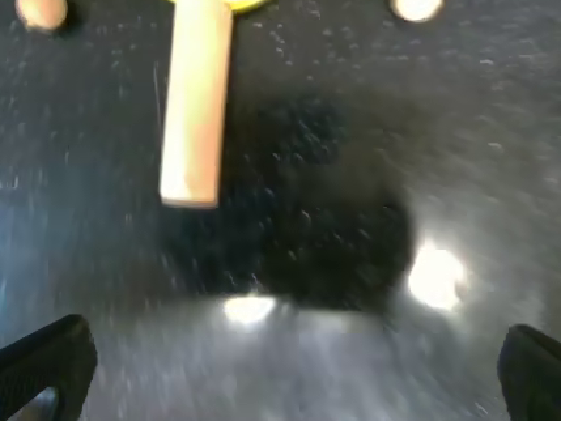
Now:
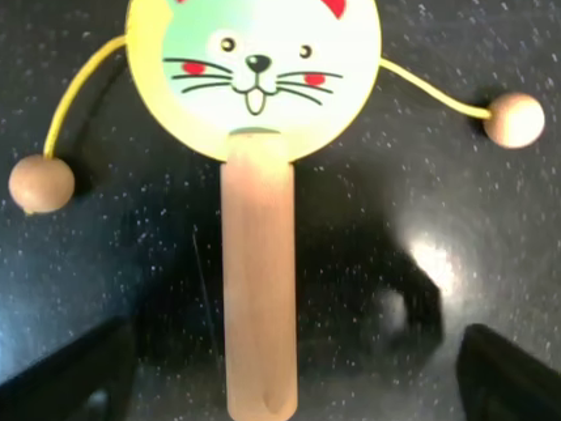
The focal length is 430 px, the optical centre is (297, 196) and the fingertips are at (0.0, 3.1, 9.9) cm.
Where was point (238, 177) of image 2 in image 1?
[185, 9]
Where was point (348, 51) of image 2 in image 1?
out of view
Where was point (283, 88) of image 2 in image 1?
out of view
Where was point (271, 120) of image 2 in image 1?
out of view
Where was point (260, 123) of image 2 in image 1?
out of view
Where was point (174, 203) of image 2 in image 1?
[142, 40]
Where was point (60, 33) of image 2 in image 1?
out of view
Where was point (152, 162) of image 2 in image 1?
[128, 5]
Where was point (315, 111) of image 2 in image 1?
out of view
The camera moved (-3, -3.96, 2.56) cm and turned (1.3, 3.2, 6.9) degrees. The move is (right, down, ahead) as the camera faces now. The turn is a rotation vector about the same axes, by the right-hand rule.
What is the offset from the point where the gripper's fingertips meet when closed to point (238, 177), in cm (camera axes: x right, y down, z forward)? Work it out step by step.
Match in image 1: (185, 9)
Lens distortion: small
Corrected for the turn = (185, 9) rotated by (-1.3, -3.2, -6.9) degrees = (139, 34)
Parallax in y = 34 - 177 = -143 px
Pixels from centre = 34 - 196 = -162 px
Depth = (focal length × move down - pixels from centre × move ahead) / parallax = (430 × (-3.96) - (-162) × 2.56) / (-143) = (-1702.8 - (-414.72)) / (-143) = -1288.08 / (-143) = 9.0 cm
Right of the camera = (x - centre x) × depth / focal length = (238 - 297) × 9.0 / 430 = -1.2 cm
Down from the camera = (y - centre y) × depth / focal length = (177 - 196) × 9.0 / 430 = -0.4 cm
From the fingertips = (right, down, depth) - fingertips = (-1.2, -0.4, 9.0) - (0.0, 3.1, 9.9) = (-1.2, -3.5, -0.9) cm
Would closing now pinch that exact spot? no
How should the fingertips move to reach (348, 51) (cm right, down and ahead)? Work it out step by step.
Match in image 1: out of view, so can't triangulate
Estimated depth ≈ 8.6 cm
Right of the camera = (x - centre x) × depth / focal length = (348 - 297) × 8.6 / 430 = 1.0 cm
Down from the camera = (y - centre y) × depth / focal length = (51 - 196) × 8.6 / 430 = -2.9 cm
From the fingertips = (right, down, depth) - fingertips = (1.0, -2.9, 8.6) - (0.0, 3.1, 9.9) = (1.0, -6.0, -1.3) cm
Would closing now pinch that exact spot? no
